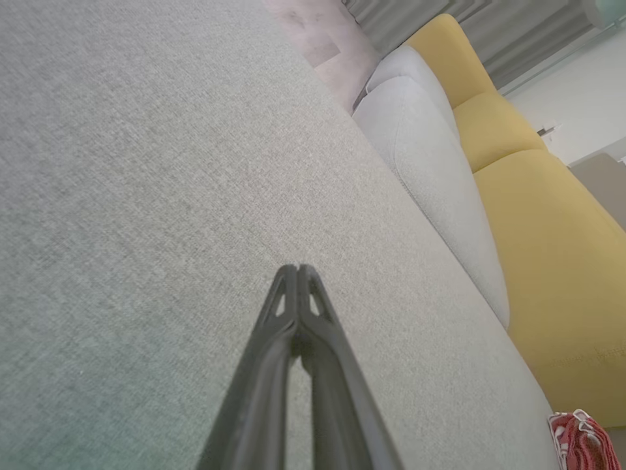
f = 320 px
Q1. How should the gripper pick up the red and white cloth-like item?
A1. Pinch a loose fold gently

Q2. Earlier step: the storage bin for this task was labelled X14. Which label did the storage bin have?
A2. X14

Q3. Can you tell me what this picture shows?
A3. A tilted view past a gripper's fingers shows a light grey fabric surface, a grey and yellow sofa-like seat with cushions, and a bit of red and white patterned material at the edge.

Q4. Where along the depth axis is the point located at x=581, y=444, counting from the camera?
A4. 439 mm.

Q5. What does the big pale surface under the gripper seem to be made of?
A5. It seems to be made of woven fabric.

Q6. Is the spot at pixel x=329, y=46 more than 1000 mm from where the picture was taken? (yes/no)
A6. Yes.

